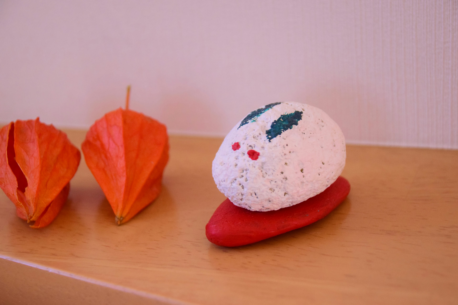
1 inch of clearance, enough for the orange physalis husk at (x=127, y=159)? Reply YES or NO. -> NO.
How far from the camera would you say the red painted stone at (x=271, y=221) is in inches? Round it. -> 11
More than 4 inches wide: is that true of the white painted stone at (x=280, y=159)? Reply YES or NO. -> NO.
